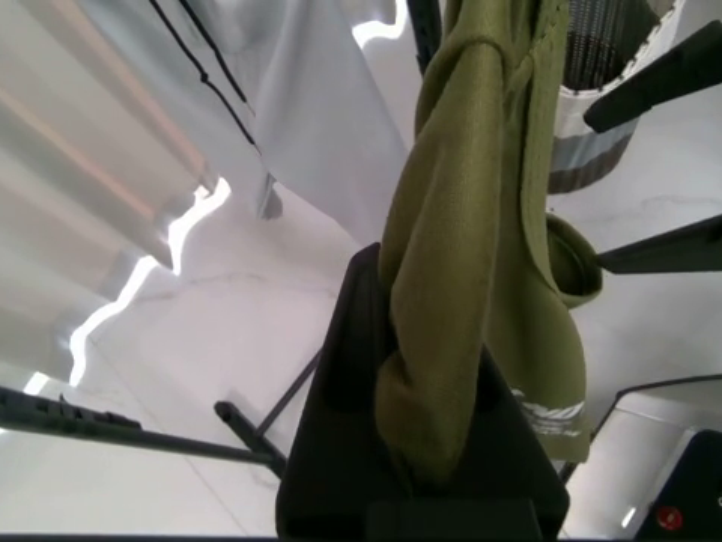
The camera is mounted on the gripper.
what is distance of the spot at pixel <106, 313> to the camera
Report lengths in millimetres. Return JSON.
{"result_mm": 1380}
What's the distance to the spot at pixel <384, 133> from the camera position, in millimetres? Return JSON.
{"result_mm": 548}
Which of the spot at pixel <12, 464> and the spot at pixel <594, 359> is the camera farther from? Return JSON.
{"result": "spot at pixel <12, 464>"}
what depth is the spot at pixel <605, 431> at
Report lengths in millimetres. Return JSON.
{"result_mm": 721}
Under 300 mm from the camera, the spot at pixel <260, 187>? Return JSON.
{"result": false}
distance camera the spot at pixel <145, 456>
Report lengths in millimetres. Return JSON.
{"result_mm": 1171}
